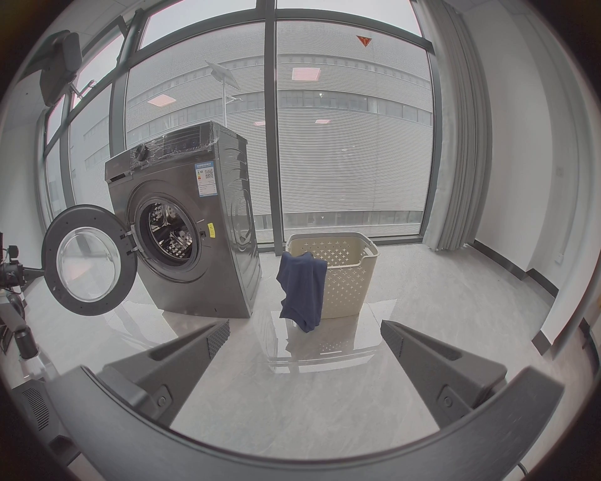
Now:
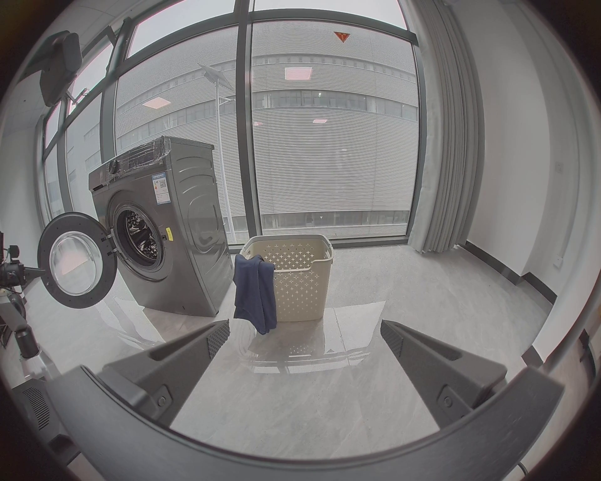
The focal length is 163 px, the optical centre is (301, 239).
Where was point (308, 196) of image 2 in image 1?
[331, 195]
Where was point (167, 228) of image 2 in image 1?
[209, 224]
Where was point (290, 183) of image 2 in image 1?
[314, 182]
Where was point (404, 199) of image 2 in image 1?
[418, 200]
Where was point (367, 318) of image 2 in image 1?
[399, 312]
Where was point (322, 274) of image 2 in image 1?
[368, 270]
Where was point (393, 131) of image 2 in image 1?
[410, 135]
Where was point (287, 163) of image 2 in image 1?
[312, 162]
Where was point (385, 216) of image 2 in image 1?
[401, 216]
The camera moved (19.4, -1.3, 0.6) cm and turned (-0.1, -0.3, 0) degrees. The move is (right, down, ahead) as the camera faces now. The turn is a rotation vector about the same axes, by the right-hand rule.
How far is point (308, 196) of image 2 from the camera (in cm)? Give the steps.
In image 1: (331, 195)
Lens distortion: small
Corrected for the turn = (331, 195) rotated by (0.1, 0.3, 0) degrees = (332, 195)
Parallax in x = 332 - 308 = 24 px
Pixels from centre = 332 - 301 = 31 px
Depth = (focal length * move right - pixels from centre * move ahead) / parallax = (163 * 19.4 - 31 * 0.6) / 24 = (3162.2 - 18.6) / 24 = 3143.6 / 24 = 131.0 cm
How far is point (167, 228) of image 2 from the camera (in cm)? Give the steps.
In image 1: (209, 224)
Lens distortion: too large to triangulate
Estimated depth ≈ 51.0 cm
